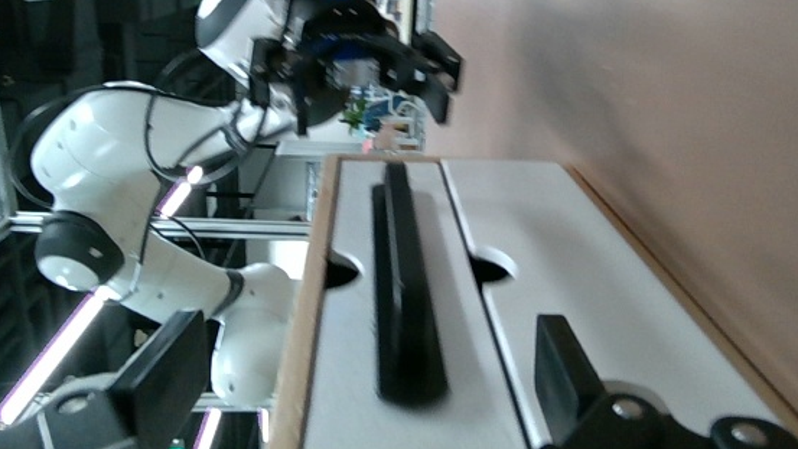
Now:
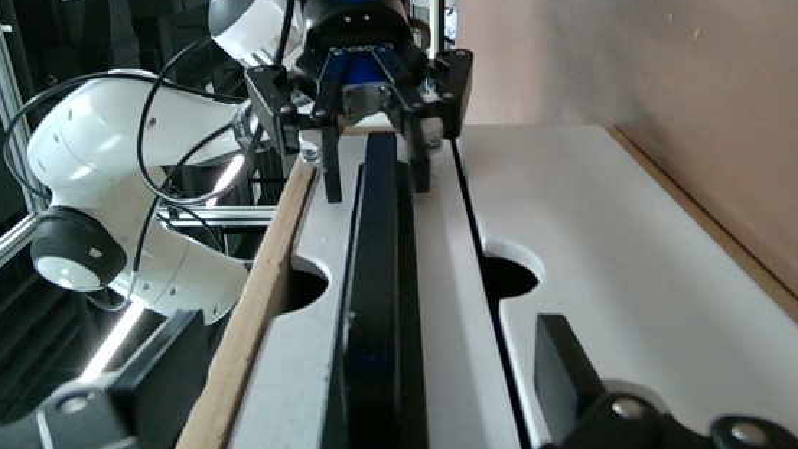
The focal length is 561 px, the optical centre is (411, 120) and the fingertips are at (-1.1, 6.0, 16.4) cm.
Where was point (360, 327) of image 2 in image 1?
[408, 292]
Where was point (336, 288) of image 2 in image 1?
[369, 274]
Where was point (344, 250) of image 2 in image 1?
[369, 247]
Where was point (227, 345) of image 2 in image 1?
[297, 313]
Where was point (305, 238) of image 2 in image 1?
[337, 237]
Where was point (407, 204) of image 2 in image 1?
[412, 215]
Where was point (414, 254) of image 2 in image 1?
[422, 254]
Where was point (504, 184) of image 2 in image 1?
[481, 205]
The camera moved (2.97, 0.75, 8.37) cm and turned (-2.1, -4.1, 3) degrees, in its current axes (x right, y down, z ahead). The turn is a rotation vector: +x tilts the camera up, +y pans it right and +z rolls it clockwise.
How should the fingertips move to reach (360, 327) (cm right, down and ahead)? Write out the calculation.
Match in image 1: (408, 292)
Lens distortion: small
With the camera's turn undone = (408, 292) rotated by (2.1, 4.1, -3) degrees = (456, 269)
Parallax in x = 456 - 360 = 96 px
Pixels from centre = 456 - 411 = 45 px
Depth = (focal length * move right - pixels from centre * move ahead) / parallax = (561 * 2.97 - 45 * 8.37) / 96 = (1666.17 - 376.65) / 96 = 1289.52 / 96 = 13.4 cm
Right of the camera = (x - centre x) * depth / focal length = (360 - 411) * 13.4 / 561 = -1.2 cm
Down from the camera = (y - centre y) * depth / focal length = (327 - 120) * 13.4 / 561 = 4.9 cm
Offset = (right, down, depth) - fingertips = (-1.2, 4.9, 13.4) - (-1.1, 6.0, 16.4) = (-0.1, -1.1, -3.0) cm
Would the fingertips close on that exact spot? maybe
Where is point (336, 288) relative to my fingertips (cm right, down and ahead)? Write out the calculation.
Match in image 1: (369, 274)
Lens distortion: small
With the camera's turn undone = (369, 274) rotated by (2.1, 4.1, -3) degrees = (417, 253)
Parallax in x = 417 - 336 = 81 px
Pixels from centre = 417 - 411 = 6 px
Depth = (focal length * move right - pixels from centre * move ahead) / parallax = (561 * 2.97 - 6 * 8.37) / 81 = (1666.17 - 50.22) / 81 = 1615.95 / 81 = 19.9 cm
Right of the camera = (x - centre x) * depth / focal length = (336 - 411) * 19.9 / 561 = -2.7 cm
Down from the camera = (y - centre y) * depth / focal length = (288 - 120) * 19.9 / 561 = 6.0 cm
Offset = (right, down, depth) - fingertips = (-2.7, 6.0, 19.9) - (-1.1, 6.0, 16.4) = (-1.6, 0.0, 3.5) cm
Would the fingertips close on that exact spot? no
